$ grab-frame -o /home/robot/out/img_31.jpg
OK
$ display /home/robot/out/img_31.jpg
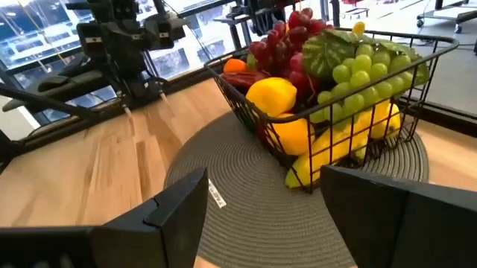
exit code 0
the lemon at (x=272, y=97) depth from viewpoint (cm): 29
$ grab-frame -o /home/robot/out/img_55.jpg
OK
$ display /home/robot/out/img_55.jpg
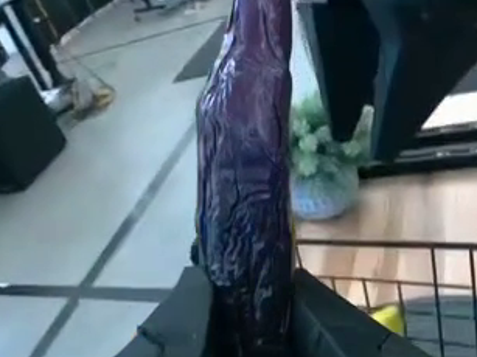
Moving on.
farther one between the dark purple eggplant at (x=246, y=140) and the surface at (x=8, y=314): surface at (x=8, y=314)
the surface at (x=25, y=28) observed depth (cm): 423
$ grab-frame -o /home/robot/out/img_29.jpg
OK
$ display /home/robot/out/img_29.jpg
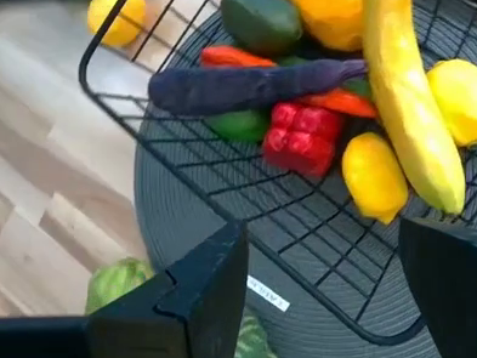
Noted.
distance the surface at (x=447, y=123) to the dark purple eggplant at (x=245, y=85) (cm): 15
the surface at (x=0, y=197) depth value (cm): 49
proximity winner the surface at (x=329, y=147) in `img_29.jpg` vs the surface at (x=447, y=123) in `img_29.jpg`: surface at (x=447, y=123) in `img_29.jpg`
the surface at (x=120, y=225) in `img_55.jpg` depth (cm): 245
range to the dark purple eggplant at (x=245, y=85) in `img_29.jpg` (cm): 28
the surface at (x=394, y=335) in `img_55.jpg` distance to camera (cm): 7
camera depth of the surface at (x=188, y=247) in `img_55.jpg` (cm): 210
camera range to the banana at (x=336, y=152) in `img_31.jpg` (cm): 28
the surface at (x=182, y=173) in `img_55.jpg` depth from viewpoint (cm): 269
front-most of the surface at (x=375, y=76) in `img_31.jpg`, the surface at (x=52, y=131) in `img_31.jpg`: surface at (x=375, y=76) in `img_31.jpg`
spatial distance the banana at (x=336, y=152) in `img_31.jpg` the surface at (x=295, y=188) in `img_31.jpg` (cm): 7
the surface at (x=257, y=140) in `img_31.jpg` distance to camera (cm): 41
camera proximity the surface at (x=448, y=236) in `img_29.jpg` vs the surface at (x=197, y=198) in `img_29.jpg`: surface at (x=448, y=236) in `img_29.jpg`
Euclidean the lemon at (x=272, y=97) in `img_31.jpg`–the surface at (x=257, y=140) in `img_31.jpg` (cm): 14
